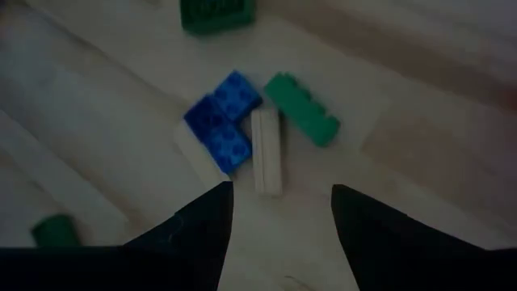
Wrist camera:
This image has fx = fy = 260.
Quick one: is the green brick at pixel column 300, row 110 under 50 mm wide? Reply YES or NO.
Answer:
YES.
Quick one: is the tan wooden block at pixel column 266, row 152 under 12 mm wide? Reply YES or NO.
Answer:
NO.
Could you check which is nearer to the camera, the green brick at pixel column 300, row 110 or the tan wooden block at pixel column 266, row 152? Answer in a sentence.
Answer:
For the green brick at pixel column 300, row 110 versus the tan wooden block at pixel column 266, row 152, closer to the camera is the green brick.
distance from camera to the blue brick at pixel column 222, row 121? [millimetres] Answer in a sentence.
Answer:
Measured from the camera, the blue brick at pixel column 222, row 121 is 228 mm away.
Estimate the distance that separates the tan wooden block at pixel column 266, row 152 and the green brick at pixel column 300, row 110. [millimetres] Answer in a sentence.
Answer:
The green brick at pixel column 300, row 110 lies at a distance from the tan wooden block at pixel column 266, row 152 of about 51 mm.
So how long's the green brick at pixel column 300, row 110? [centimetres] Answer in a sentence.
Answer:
The real-world length of the green brick at pixel column 300, row 110 comes to approximately 6.5 cm.
